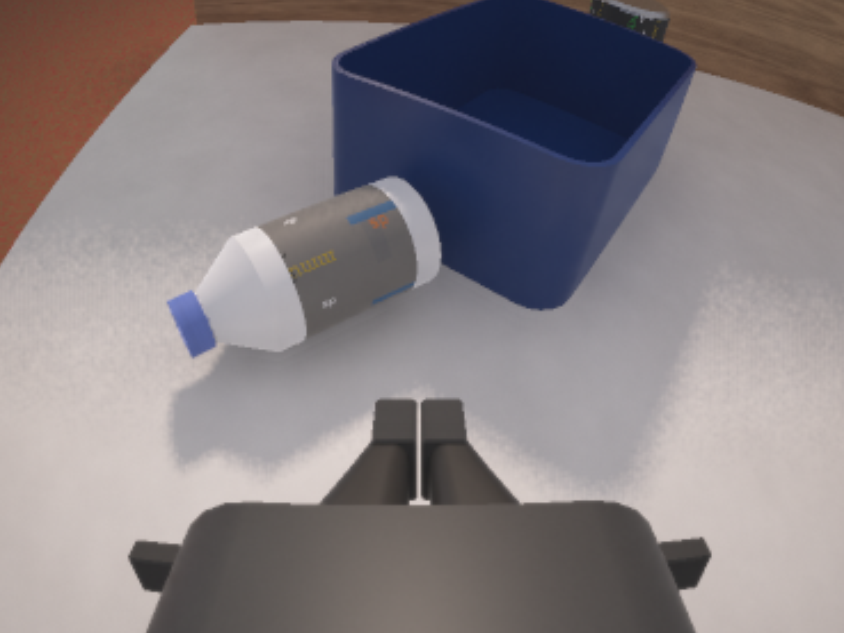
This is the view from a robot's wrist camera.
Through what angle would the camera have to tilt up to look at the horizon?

49°

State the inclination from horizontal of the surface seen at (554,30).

90°

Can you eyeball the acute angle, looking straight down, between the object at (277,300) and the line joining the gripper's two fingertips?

35°

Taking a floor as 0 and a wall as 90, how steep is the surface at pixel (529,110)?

1°

